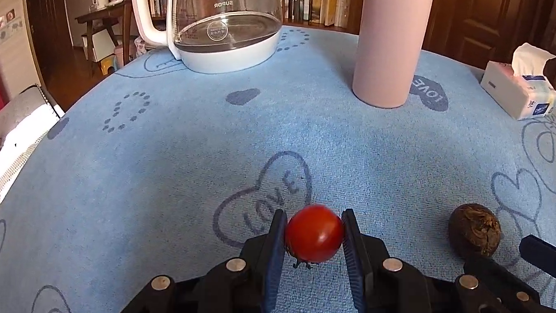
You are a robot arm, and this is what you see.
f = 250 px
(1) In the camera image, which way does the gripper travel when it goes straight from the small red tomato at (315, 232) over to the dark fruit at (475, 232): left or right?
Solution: right
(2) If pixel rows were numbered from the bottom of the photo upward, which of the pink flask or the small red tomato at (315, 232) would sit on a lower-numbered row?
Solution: the small red tomato
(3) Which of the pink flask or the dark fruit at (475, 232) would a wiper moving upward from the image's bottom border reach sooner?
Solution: the dark fruit
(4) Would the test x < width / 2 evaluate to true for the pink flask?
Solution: no
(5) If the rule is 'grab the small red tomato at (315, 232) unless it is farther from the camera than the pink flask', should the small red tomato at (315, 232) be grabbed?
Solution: yes
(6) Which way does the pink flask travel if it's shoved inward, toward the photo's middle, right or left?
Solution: left
